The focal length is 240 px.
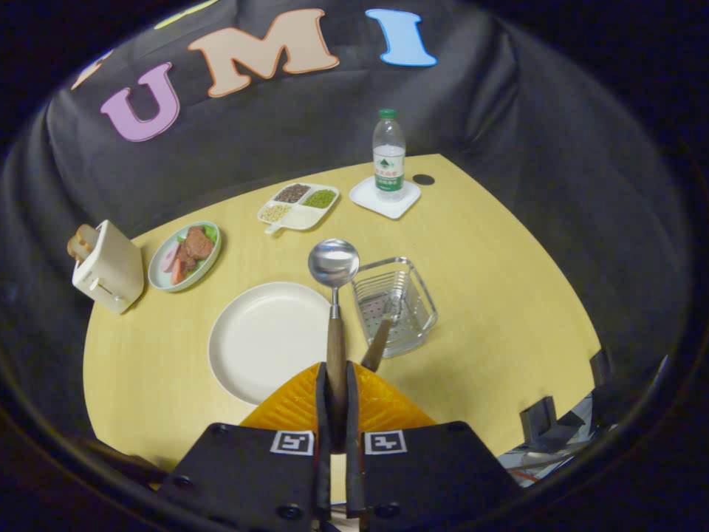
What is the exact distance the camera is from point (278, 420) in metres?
0.075

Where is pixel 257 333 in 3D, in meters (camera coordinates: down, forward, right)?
(0.116, 0.330, -0.145)

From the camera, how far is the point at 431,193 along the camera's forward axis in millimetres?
541

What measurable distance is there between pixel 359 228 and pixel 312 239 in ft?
0.311

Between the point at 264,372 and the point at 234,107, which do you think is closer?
the point at 264,372

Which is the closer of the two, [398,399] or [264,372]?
[398,399]

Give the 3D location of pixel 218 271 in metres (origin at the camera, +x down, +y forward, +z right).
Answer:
(0.011, 0.442, -0.279)

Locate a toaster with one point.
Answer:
(105, 268)

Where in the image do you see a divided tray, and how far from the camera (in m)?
(298, 205), 0.536 m

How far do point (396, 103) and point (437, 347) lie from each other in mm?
725

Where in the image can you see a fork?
(379, 340)

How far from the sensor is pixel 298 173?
71.8cm

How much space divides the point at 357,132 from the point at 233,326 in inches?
26.71

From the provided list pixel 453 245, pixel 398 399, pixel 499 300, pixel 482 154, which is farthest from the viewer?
pixel 482 154

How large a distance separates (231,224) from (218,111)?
0.396 meters

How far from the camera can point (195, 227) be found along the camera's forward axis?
0.496 meters

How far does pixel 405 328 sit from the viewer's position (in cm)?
31.7

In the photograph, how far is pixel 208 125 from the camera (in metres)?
0.481

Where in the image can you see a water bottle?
(388,155)

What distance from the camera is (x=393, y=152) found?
43.4 cm

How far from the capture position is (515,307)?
1.044ft

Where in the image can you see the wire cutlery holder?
[394,303]

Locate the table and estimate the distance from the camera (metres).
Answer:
(490, 296), 0.339 metres
